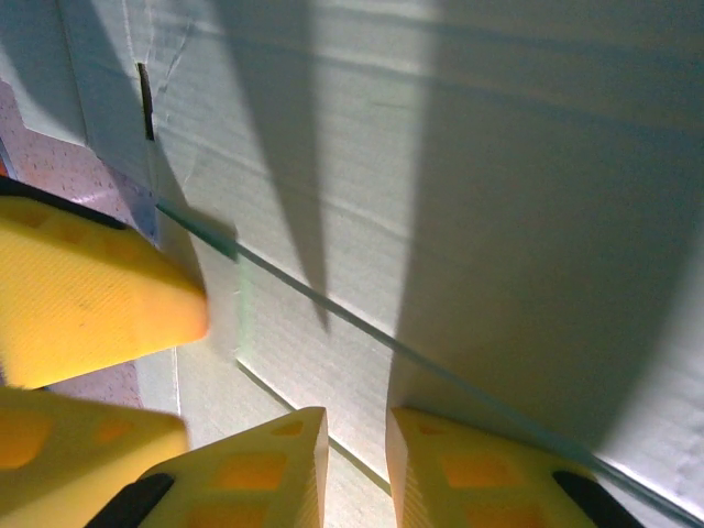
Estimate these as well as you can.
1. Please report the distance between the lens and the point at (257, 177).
0.098 meters
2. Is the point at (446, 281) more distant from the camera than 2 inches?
yes
